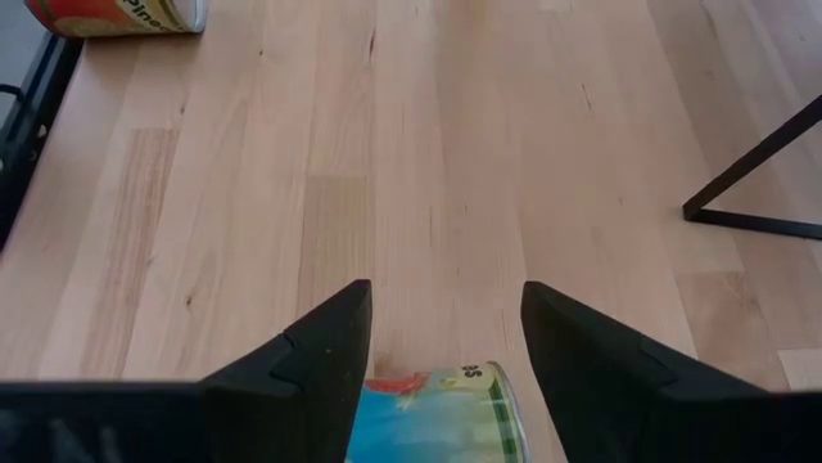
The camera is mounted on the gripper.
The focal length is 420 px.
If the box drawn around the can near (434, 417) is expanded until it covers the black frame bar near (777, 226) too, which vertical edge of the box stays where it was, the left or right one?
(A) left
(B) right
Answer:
(A)
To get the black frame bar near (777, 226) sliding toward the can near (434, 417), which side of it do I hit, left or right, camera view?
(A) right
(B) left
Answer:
(A)
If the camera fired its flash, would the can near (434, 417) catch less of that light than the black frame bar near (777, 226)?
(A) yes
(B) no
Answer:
(B)
